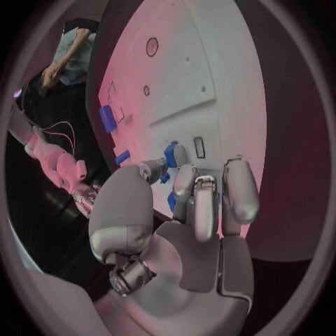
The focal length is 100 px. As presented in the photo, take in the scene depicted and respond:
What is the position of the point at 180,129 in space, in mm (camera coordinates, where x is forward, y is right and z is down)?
(122, 13, -41)

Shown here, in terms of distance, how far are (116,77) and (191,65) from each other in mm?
173

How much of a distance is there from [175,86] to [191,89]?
0.070ft

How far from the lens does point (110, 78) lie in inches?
6.53

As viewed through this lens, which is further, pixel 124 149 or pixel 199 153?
pixel 124 149

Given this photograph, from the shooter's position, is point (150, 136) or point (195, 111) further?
point (150, 136)

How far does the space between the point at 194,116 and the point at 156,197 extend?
0.224 m

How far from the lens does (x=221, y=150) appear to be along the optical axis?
105 mm

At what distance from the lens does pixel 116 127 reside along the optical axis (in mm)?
239

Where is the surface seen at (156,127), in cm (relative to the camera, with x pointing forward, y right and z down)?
(15.0, -2.1, -5.2)

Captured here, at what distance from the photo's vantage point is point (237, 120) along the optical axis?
0.081 metres

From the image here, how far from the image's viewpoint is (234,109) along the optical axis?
0.078 m

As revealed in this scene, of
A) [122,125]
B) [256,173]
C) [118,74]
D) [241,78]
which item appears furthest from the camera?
[122,125]

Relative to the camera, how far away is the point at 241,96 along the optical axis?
0.068 m

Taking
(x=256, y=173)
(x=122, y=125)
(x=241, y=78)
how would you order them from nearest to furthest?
(x=241, y=78) < (x=256, y=173) < (x=122, y=125)

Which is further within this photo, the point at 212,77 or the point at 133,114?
the point at 133,114

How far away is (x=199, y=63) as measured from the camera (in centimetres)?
7.2

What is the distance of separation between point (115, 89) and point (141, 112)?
0.230ft

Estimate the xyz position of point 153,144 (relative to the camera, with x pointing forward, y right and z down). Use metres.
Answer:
(0.171, -0.030, -0.035)

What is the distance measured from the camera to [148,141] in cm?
17.8

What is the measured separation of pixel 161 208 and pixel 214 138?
257mm

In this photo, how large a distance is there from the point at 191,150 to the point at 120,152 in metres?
0.241

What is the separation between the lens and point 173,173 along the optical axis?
0.596 feet
